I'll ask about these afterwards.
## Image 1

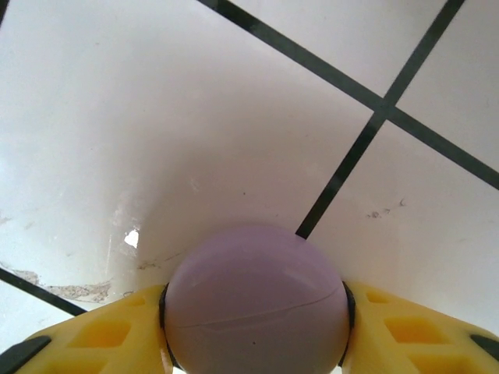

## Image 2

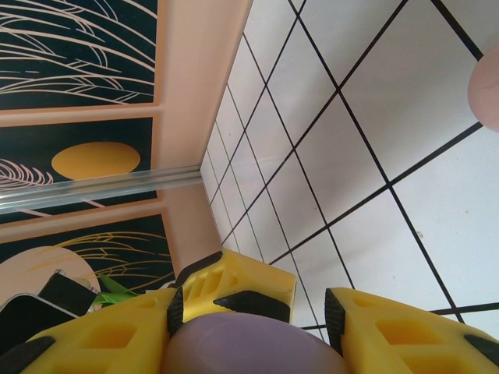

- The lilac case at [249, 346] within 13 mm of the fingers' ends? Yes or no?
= No.
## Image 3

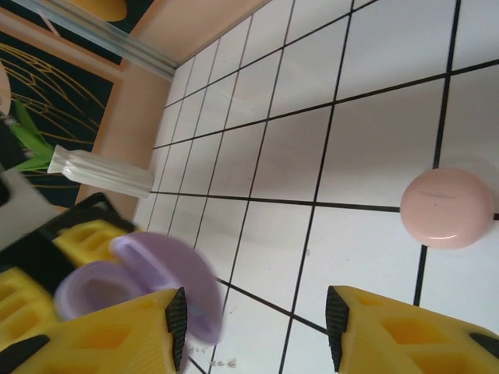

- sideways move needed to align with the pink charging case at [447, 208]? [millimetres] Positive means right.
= 112
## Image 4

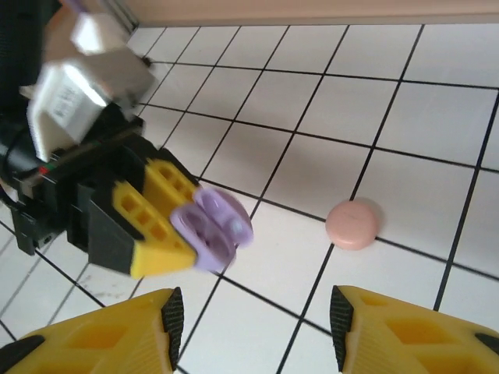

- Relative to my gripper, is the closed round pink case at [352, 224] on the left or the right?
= right
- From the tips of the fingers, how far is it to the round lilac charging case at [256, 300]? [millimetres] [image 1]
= 20
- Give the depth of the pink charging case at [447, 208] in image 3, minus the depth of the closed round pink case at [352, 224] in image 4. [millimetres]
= -119
